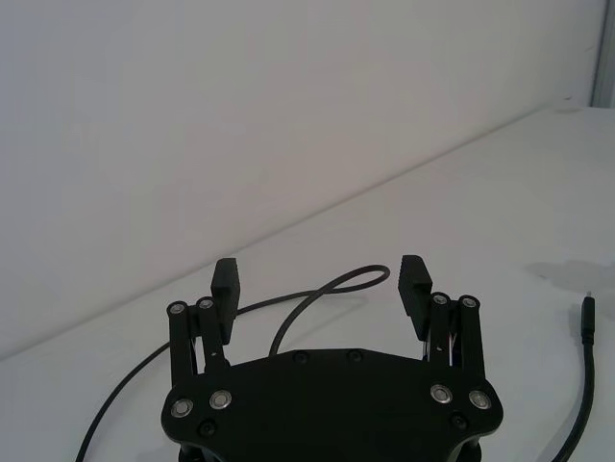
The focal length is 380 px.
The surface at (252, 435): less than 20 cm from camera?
yes

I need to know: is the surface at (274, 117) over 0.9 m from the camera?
no

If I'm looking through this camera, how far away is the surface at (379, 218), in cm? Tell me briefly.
The surface at (379, 218) has a depth from the camera of 46.1 cm.

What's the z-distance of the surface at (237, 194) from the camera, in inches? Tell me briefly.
From where the picture was taken, the surface at (237, 194) is about 17.9 in away.

